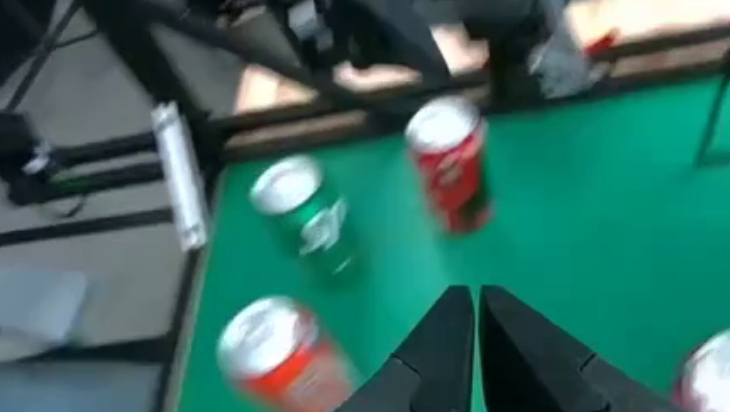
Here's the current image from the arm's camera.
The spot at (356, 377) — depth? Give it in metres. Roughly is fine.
0.47
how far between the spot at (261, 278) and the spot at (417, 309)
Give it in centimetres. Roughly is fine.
17
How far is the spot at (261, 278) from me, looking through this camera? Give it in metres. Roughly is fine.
0.57
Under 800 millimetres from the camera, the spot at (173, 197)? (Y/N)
Y.
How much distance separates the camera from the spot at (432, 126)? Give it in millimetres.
453
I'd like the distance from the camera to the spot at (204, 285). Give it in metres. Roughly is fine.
0.58
